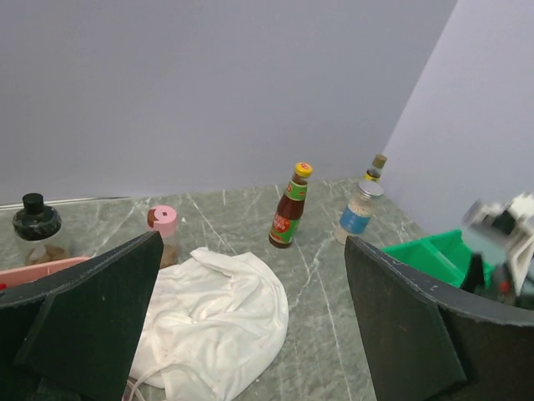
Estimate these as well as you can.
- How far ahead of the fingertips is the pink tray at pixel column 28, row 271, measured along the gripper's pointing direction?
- 12.0 cm
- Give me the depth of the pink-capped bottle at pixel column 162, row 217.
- 53.7 cm
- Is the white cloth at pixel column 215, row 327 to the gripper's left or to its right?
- left
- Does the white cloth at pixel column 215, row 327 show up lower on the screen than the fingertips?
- yes
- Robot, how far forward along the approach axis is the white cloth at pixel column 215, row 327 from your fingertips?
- 8.3 cm
